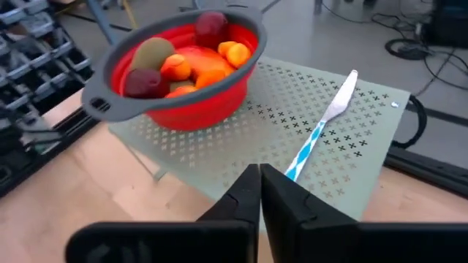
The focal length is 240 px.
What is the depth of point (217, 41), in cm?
31.3
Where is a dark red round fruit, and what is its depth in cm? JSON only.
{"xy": [212, 25], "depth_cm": 30.5}
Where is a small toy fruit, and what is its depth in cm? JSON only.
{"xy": [183, 62], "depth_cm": 27.3}
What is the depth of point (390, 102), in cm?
27.4
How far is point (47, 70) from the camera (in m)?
1.872
